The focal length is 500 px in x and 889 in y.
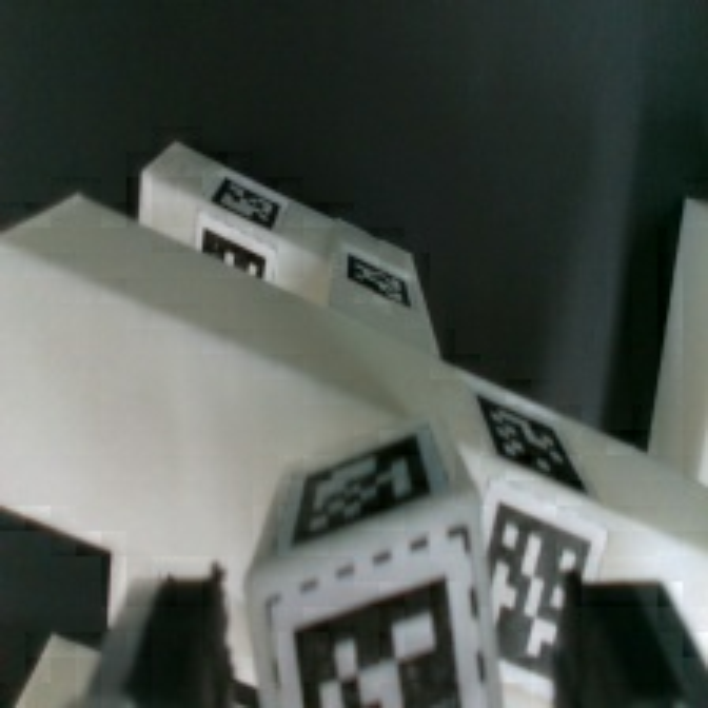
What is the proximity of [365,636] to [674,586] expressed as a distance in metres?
0.076

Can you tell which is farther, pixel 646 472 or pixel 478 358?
pixel 478 358

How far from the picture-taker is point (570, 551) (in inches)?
4.09

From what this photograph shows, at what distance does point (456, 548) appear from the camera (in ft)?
0.210

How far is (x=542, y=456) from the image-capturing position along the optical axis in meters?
0.110

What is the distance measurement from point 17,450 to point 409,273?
0.393 ft

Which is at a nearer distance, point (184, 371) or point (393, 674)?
point (393, 674)

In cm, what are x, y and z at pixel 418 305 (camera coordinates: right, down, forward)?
(1.9, -0.8, 16.0)

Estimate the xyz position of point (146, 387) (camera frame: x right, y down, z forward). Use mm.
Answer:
(-42, 4, 99)

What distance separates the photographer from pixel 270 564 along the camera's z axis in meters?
0.066

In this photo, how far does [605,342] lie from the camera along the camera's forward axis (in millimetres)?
201

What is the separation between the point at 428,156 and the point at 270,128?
0.194 ft

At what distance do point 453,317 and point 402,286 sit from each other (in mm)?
39

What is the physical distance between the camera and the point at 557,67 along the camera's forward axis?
0.183m

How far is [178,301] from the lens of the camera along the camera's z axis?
0.102 m

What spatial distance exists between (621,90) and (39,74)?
21.2 cm

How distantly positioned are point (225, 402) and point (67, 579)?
16.2 cm

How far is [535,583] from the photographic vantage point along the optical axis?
105 mm

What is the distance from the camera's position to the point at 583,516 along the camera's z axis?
0.103m

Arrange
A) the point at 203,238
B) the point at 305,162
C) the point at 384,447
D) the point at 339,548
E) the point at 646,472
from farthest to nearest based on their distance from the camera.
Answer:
1. the point at 305,162
2. the point at 203,238
3. the point at 646,472
4. the point at 384,447
5. the point at 339,548

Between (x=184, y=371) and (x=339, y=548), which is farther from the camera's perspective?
(x=184, y=371)

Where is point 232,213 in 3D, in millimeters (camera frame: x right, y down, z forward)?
(-43, -26, 168)

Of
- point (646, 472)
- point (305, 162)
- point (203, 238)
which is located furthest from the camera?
point (305, 162)
